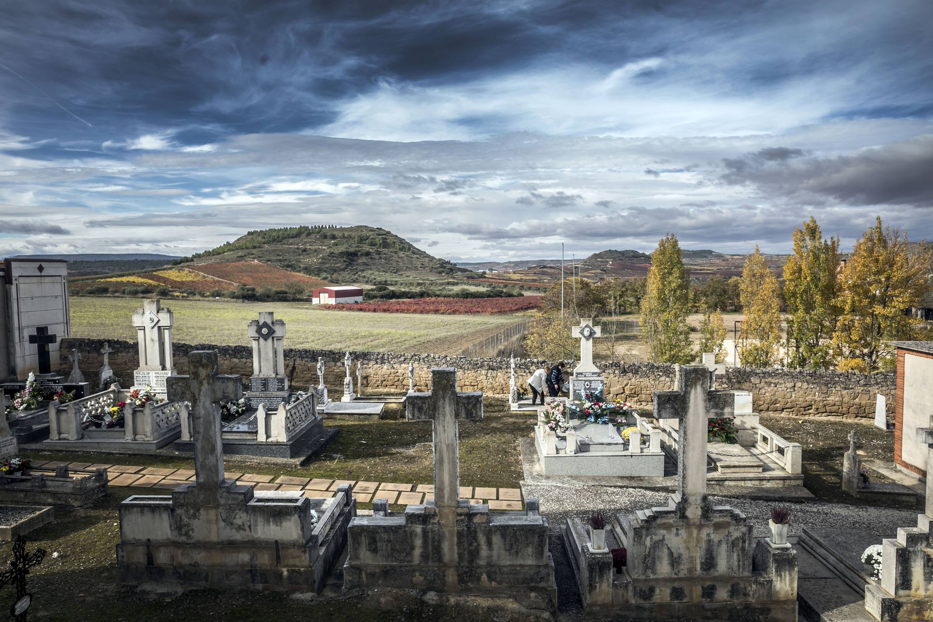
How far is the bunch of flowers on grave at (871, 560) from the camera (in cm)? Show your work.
Edges: (876, 544), (875, 578)
Physical span ≈ 38.1 cm
Span in pixels = sqrt((876 - 875)^2 + (578 - 544)^2) = 34 px
Focal length ≈ 540 px
Distance from the camera = focal length * physical span / span in pixels = 540 * 38.1 / 34 = 605.1 cm
